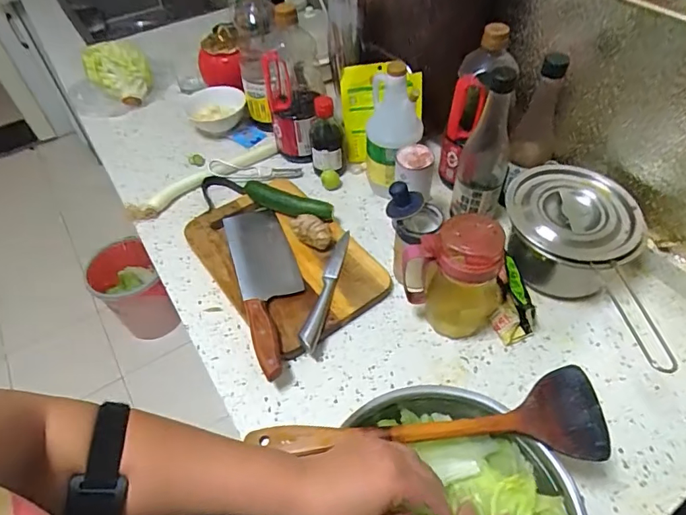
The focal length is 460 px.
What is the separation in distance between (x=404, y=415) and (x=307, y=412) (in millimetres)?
130

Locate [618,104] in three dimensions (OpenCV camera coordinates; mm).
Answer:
(363, -201, 609)

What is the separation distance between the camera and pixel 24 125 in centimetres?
212.5

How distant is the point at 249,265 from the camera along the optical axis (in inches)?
26.49

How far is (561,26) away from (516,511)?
60.1 cm

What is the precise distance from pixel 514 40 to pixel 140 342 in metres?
1.395

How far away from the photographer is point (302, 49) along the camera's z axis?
0.730 metres

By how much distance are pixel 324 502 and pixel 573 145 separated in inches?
23.85

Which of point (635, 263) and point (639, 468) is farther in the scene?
point (635, 263)

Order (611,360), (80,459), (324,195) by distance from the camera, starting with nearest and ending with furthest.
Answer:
(80,459), (611,360), (324,195)

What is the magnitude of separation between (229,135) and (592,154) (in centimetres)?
64.0

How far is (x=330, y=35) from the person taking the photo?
0.805 m

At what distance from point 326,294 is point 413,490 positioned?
0.320m

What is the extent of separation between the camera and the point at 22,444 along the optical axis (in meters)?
0.307

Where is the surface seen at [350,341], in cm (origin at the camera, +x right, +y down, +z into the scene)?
(1.0, 11.2, 61.8)

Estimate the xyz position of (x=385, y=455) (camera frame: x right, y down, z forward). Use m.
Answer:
(0.034, 0.159, 0.370)

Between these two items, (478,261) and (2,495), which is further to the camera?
(478,261)

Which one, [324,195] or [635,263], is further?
[324,195]

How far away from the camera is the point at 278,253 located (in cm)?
68.8

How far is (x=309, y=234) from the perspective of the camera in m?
0.677

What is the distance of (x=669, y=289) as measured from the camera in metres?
0.643

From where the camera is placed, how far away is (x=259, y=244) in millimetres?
702

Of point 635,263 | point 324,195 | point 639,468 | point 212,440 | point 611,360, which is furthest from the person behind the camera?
point 324,195
